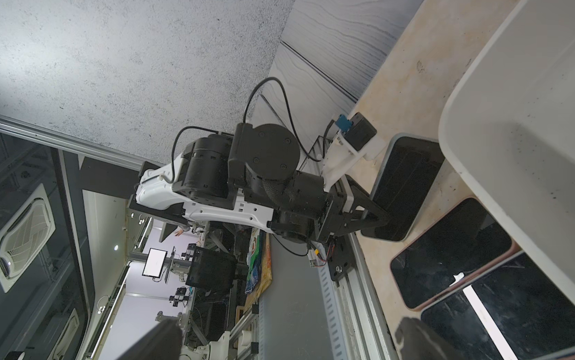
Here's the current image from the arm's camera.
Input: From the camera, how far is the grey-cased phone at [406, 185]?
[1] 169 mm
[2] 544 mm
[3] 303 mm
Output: 3
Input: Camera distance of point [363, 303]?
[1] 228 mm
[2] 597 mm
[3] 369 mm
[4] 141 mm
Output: 3
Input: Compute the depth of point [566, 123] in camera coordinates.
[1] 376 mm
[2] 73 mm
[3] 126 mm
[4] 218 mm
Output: 4
